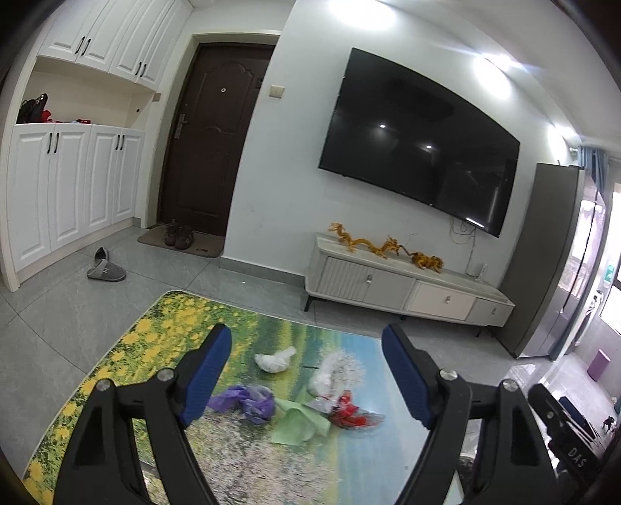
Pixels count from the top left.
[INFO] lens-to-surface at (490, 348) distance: 1.44 m
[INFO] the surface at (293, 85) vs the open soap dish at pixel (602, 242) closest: Not in this picture
